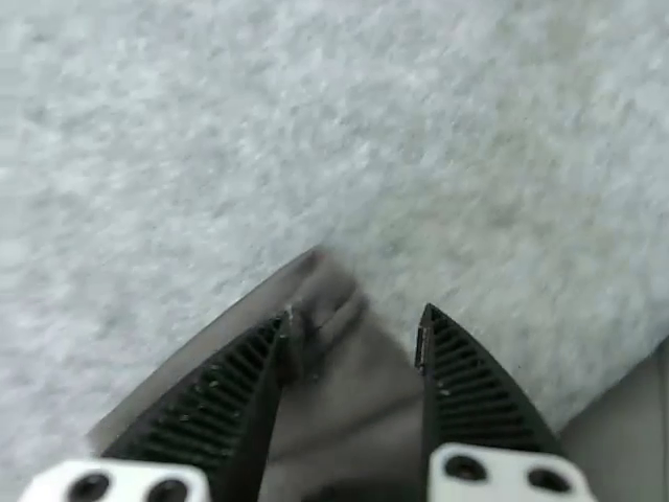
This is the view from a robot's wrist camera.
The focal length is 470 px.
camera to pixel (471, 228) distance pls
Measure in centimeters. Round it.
13 cm.

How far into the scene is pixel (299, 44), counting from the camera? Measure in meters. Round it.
0.13 m.

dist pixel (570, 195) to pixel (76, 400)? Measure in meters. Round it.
0.15 m.

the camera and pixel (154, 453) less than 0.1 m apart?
Yes.

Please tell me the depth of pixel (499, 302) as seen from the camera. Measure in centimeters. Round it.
13 cm.

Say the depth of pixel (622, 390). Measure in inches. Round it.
6 in.

